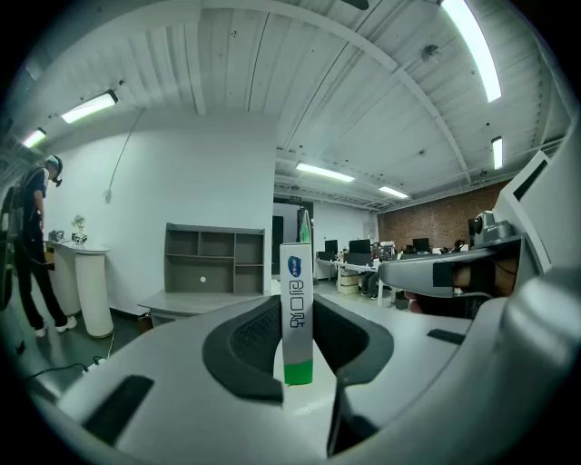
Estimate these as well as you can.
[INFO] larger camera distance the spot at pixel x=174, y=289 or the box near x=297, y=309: the spot at pixel x=174, y=289
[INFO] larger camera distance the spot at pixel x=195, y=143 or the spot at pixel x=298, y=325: the spot at pixel x=195, y=143
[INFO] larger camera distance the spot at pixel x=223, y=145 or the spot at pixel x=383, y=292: the spot at pixel x=383, y=292
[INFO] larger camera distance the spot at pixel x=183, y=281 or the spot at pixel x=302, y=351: the spot at pixel x=183, y=281
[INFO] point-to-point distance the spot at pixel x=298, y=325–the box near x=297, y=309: 0.013 m
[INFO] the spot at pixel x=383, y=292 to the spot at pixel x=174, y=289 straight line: 3.745 m
